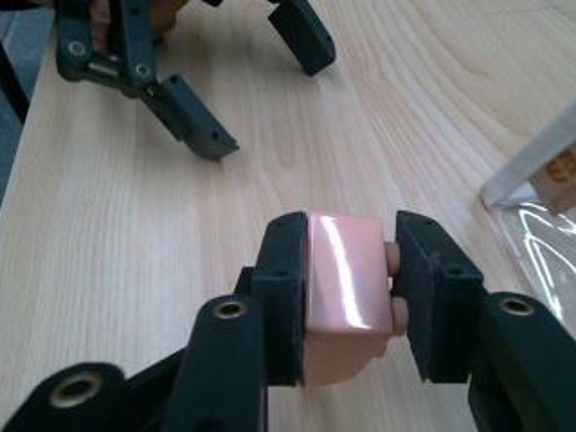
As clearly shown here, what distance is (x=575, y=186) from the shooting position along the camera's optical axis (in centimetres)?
12.9

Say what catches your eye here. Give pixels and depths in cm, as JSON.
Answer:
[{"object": "pink block", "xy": [346, 287], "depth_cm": 8.5}]

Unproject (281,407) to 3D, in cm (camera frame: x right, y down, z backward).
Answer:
(-0.2, 6.3, -12.9)

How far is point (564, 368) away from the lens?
5.1 cm

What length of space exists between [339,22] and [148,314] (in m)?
0.22

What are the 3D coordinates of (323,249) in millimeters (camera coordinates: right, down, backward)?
(8, 8, -91)

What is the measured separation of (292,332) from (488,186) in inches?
5.26

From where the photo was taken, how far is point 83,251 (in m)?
0.17

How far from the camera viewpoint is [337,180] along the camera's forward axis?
0.18 metres

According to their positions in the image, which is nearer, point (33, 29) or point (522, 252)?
point (522, 252)

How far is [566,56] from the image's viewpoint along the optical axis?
237 mm

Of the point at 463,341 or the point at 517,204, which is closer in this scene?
the point at 463,341

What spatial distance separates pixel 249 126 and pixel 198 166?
0.116 feet

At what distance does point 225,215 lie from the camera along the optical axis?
17.3 centimetres

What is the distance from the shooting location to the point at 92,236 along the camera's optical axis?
0.553 ft

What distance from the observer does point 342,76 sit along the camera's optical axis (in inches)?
9.00

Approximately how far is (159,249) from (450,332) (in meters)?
0.12

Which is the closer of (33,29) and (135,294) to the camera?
(135,294)
